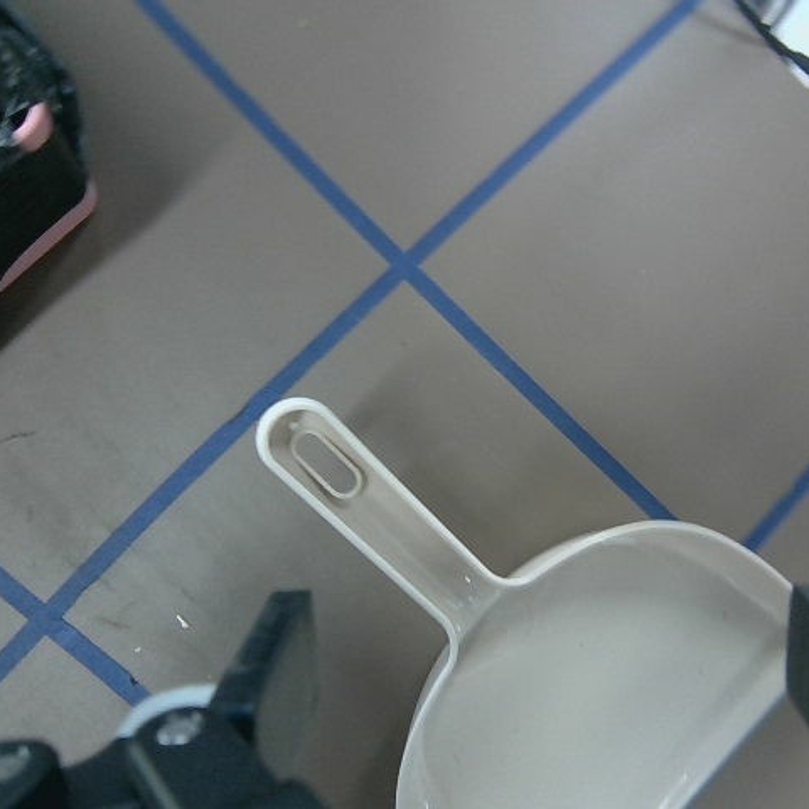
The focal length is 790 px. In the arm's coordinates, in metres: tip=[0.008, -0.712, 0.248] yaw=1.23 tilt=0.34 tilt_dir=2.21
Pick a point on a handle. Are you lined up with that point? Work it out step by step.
Handle: pixel (302, 439)
Where the gripper would land: (435, 514)
Gap right in the picture ≈ -0.066 m
Gap up in the picture ≈ 0.038 m
Picture right, in the arm's axes = (cos(yaw), sin(yaw)) = (cos(1.23), sin(1.23)) = (0.334, 0.942)
Picture up, in the arm's axes = (-sin(yaw), cos(yaw)) = (-0.942, 0.334)
Move = gap right × picture right + gap up × picture up = -0.066 × (0.334, 0.942) + 0.038 × (-0.942, 0.334) = (-0.058, -0.049) m
Target = tip + move = (0.008, -0.712) + (-0.058, -0.049) = (-0.050, -0.761) m
Length of the move = √((-0.058)² + (-0.049)²) = 0.076 m
Lined up (within 0.02 m)? 0.076 ≥ 0.02, so no
